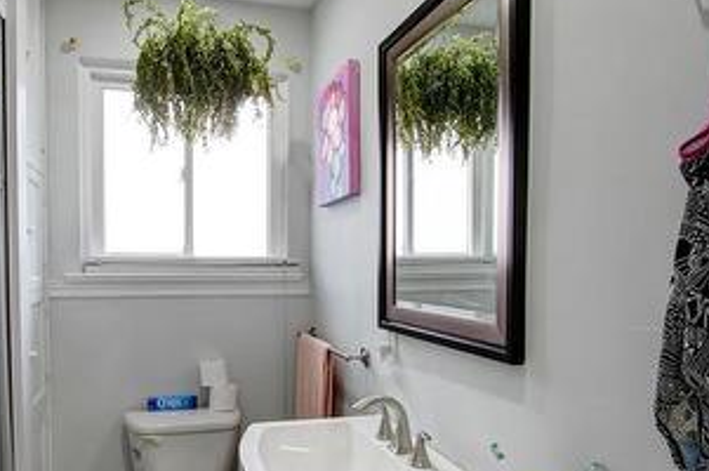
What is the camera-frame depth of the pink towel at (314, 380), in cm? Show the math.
Opposite edges: (310, 332), (308, 418)
True size across the line of sight: about 33.0 cm
Apparent size = sqrt((310 - 308)^2 + (418 - 332)^2) = 86 px
Focal length: about 530 px
Depth = focal length * true size / apparent size = 530 * 33.0 / 86 = 203.4 cm
